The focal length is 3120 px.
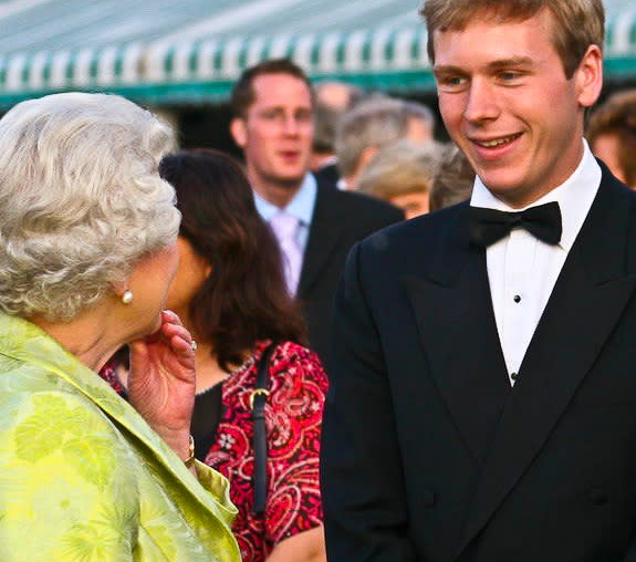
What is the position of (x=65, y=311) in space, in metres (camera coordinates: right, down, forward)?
(-0.46, 0.06, 5.68)

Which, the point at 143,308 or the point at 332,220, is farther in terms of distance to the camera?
the point at 332,220

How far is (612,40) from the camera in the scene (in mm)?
24511

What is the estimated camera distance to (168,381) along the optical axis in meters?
6.85

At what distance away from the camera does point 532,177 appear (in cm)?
655

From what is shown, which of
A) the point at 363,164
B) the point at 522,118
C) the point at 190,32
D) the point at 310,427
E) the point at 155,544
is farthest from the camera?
the point at 190,32

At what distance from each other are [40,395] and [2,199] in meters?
0.44

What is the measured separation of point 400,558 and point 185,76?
75.1 feet

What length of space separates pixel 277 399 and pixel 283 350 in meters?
0.30

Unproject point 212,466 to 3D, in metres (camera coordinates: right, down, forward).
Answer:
(-0.27, 0.48, 8.15)

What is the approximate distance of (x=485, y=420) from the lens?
6440 mm

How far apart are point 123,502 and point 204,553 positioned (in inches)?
20.6

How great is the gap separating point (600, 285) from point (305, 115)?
999 cm

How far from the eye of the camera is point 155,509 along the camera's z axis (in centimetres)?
544

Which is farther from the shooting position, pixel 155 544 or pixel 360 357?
pixel 360 357

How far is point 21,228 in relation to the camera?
5526 mm

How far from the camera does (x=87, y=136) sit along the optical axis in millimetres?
5560

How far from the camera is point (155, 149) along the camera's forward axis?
5803mm

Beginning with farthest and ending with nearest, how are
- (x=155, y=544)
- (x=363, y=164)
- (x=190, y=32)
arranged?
(x=190, y=32) → (x=363, y=164) → (x=155, y=544)

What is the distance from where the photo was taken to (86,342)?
5.79m

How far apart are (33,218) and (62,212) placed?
52mm

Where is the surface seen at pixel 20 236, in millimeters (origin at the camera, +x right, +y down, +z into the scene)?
(-528, -80, 5538)
